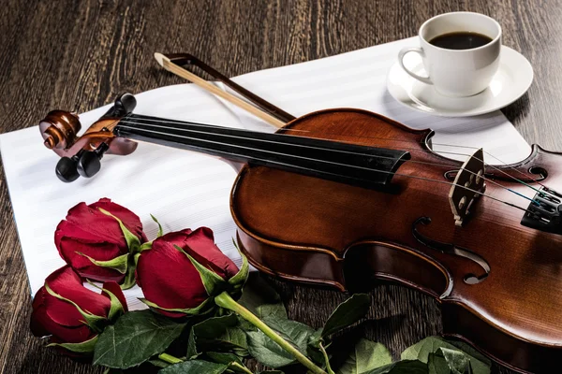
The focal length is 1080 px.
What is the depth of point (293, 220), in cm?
84.5
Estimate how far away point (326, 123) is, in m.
0.927
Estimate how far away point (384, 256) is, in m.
0.820
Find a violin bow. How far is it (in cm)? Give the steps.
Location: (258, 101)
Edge pixels: (156, 52), (288, 122)
Span in the image = √((288 - 156)² + (122 - 52)²) = 149 px
Real span ≈ 14.3 cm
Depth = focal length · real span / span in the image = 1080 · 14.3 / 149 = 103.7 cm
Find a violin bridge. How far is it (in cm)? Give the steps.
Location: (467, 186)
Edge pixels: (455, 223), (480, 148)
Span in the image = √((480 - 455)² + (223 - 148)²) = 79 px
Real span ≈ 5.9 cm
Depth = focal length · real span / span in the image = 1080 · 5.9 / 79 = 80.7 cm
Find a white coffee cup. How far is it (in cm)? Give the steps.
Location: (457, 61)
Edge pixels: (406, 72), (500, 38)
Span in the image = √((500 - 406)² + (72 - 38)²) = 100 px
Real span ≈ 8.9 cm
Depth = focal length · real span / span in the image = 1080 · 8.9 / 100 = 96.1 cm
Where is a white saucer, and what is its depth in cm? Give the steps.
Location: (462, 106)
Edge pixels: (391, 93), (531, 81)
Span in the image = √((531 - 391)² + (93 - 81)²) = 141 px
Real span ≈ 12.9 cm
Depth = focal length · real span / span in the image = 1080 · 12.9 / 141 = 98.8 cm
